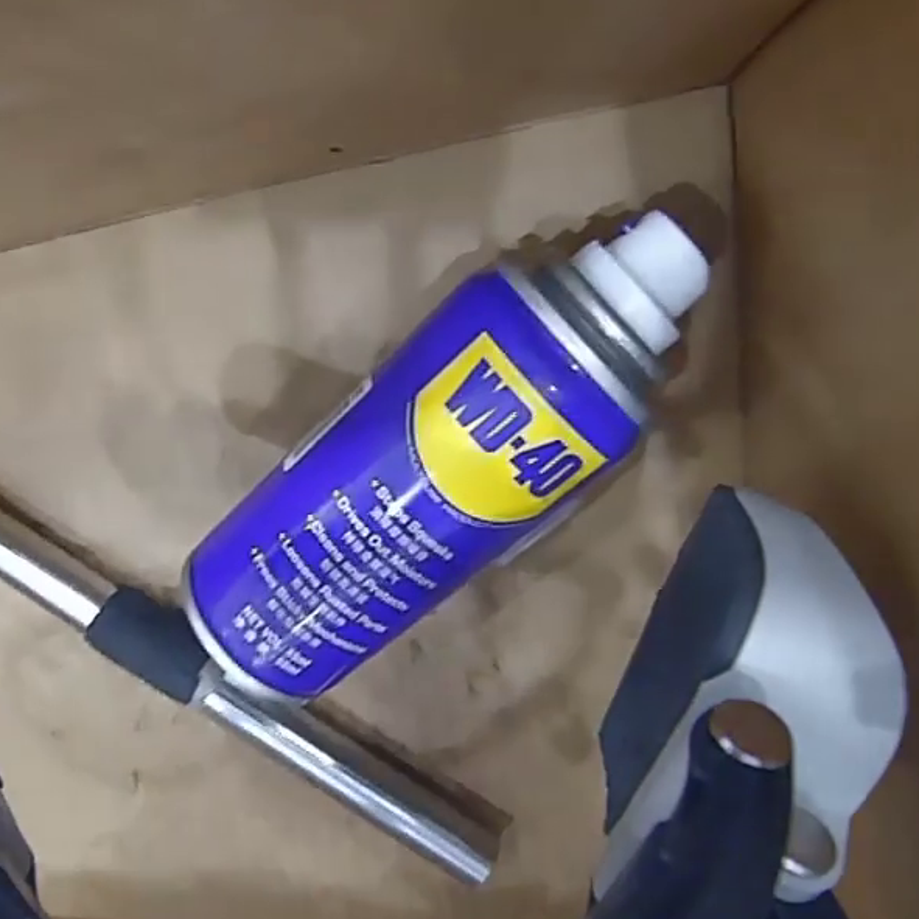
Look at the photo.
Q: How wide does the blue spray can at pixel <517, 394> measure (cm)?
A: 4 cm
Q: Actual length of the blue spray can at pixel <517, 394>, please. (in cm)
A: 12 cm
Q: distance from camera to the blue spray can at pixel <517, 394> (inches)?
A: 5 in
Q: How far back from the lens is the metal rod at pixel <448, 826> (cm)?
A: 19 cm
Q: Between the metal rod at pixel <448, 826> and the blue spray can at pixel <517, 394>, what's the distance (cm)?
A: 13 cm
